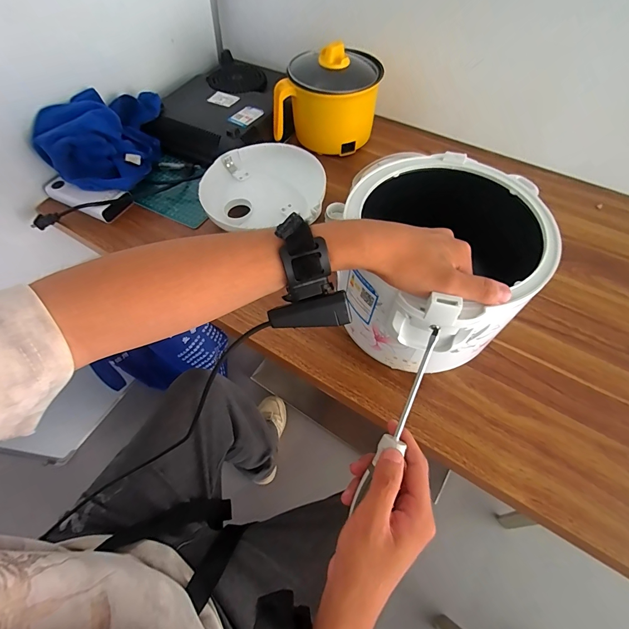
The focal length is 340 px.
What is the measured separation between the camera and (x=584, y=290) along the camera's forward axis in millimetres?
501

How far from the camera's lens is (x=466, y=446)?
386 mm

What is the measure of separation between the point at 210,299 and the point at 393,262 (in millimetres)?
143

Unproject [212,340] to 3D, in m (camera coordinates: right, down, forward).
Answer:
(-0.315, 0.080, 1.039)

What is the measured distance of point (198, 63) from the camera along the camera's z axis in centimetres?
100.4

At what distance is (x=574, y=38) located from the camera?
55.0 centimetres

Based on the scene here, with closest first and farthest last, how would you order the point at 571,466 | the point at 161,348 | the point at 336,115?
the point at 571,466
the point at 336,115
the point at 161,348

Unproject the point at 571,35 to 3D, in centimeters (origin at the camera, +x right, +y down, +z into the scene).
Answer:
(42.0, -45.6, 54.8)

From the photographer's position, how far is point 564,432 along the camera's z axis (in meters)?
0.40

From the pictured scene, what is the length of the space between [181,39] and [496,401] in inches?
44.96

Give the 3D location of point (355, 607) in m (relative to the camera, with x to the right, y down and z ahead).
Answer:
(0.029, 0.204, 0.234)

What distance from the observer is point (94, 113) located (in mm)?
573

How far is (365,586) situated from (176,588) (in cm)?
24.0

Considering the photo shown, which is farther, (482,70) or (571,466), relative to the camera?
(482,70)

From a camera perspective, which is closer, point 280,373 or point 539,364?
point 539,364

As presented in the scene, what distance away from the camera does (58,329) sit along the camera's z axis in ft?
0.72

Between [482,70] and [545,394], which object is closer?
[545,394]

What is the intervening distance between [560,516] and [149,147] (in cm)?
83.3

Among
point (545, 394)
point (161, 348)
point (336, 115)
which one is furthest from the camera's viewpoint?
point (161, 348)

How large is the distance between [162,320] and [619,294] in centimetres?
62.4

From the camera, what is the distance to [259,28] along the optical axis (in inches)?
36.75

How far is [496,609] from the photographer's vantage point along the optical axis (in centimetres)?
89.3

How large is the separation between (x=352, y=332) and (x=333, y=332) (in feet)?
0.18
